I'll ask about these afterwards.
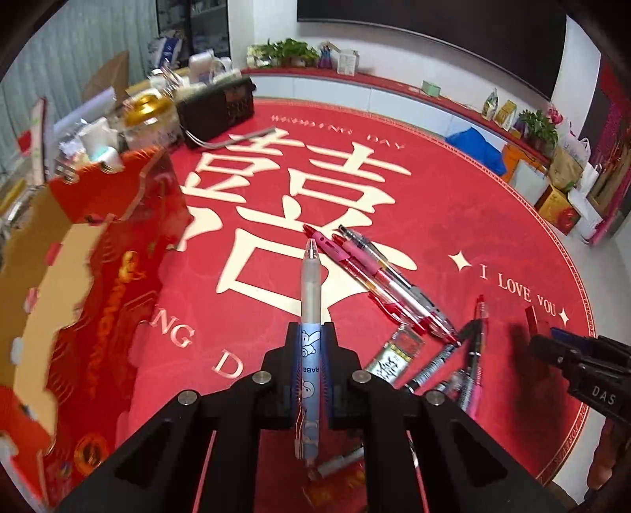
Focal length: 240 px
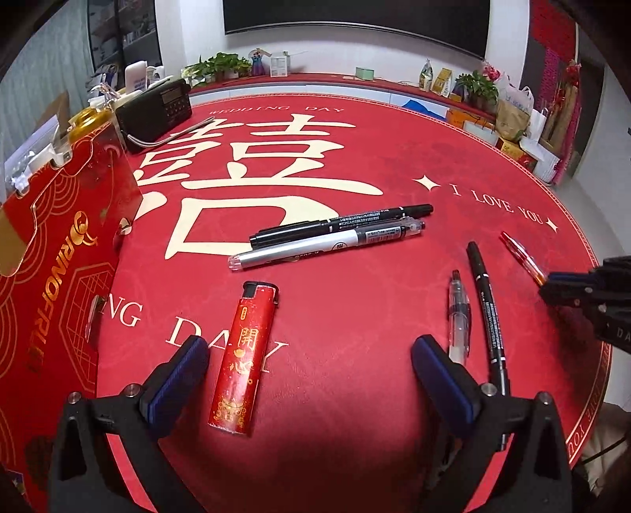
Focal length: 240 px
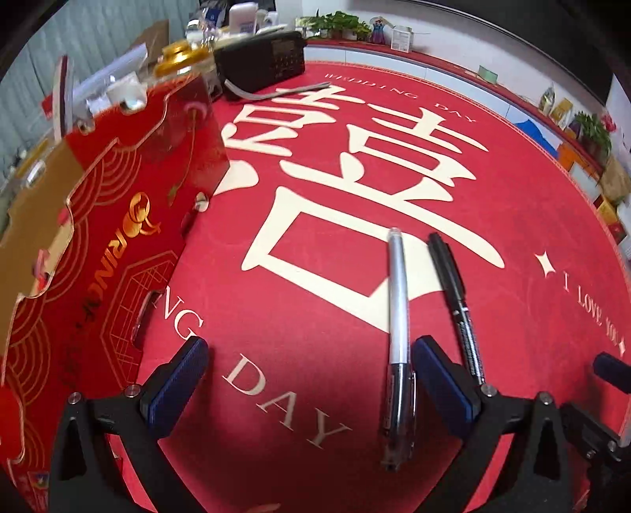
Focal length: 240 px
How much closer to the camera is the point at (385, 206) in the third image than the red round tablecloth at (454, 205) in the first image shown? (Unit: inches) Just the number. 4.4
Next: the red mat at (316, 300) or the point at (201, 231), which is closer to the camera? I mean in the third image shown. red mat at (316, 300)
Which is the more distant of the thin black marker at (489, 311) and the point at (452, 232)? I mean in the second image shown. point at (452, 232)
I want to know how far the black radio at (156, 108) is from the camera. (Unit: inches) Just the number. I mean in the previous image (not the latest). 10.7
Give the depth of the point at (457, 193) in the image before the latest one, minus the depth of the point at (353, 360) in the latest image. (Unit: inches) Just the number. 3.4
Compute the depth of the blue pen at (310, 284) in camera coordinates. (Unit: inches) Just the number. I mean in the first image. 5.0
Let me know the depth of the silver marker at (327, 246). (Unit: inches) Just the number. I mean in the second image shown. 5.7
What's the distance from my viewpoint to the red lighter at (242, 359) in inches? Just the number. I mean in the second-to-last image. 4.0
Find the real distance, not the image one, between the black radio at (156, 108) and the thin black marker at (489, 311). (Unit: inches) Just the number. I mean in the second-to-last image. 19.2
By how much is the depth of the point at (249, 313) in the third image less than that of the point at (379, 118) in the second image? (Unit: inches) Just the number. 7.7
